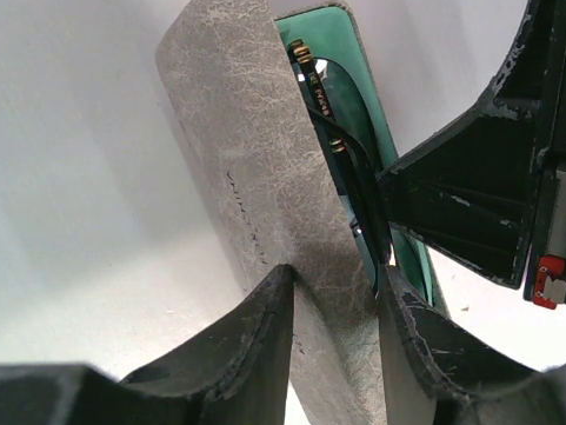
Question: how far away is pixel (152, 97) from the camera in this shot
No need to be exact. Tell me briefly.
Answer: 20 cm from the camera.

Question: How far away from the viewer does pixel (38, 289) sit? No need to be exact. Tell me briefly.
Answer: 19 cm.

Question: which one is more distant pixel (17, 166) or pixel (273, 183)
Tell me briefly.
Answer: pixel (17, 166)

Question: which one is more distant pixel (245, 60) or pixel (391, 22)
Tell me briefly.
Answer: Probably pixel (391, 22).

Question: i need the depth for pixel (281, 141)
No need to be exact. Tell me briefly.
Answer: Looks like 13 cm.

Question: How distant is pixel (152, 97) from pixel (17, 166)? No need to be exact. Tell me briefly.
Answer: Looks like 5 cm.

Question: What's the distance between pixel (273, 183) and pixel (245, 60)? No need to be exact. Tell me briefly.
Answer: It's about 3 cm.

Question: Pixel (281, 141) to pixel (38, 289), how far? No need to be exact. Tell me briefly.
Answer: Roughly 12 cm in a straight line.

